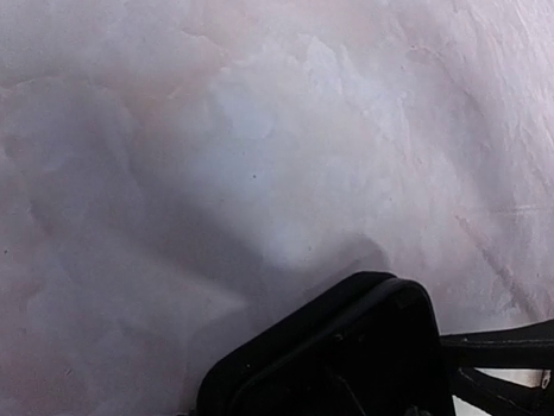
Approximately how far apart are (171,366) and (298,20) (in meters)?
0.11

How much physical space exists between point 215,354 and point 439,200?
111 millimetres

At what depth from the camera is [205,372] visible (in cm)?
10.0

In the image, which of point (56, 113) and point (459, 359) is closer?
point (56, 113)

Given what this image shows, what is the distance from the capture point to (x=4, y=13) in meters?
0.08

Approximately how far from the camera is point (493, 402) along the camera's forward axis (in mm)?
136

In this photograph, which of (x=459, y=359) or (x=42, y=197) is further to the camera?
(x=459, y=359)

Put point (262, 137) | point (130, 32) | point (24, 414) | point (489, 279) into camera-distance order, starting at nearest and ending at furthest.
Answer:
point (24, 414) → point (130, 32) → point (262, 137) → point (489, 279)

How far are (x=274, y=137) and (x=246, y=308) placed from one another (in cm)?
4.8

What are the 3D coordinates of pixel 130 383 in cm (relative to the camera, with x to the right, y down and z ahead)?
(-3.5, 4.1, 8.9)

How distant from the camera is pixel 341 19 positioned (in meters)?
0.14

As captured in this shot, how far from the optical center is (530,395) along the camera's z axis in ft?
0.44

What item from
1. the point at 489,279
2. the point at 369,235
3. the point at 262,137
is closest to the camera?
the point at 262,137

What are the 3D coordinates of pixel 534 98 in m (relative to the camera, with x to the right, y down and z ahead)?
(0.181, -0.080, 0.252)

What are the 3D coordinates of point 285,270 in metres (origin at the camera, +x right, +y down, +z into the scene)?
(0.002, 0.017, 0.117)

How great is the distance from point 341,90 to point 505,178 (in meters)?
0.13

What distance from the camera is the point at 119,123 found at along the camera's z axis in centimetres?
9.3

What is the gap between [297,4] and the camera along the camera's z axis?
0.419ft

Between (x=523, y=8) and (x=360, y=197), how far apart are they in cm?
26.4

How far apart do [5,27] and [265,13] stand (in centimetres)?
7.5

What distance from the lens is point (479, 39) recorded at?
20.6cm

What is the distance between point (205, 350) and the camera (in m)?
0.10
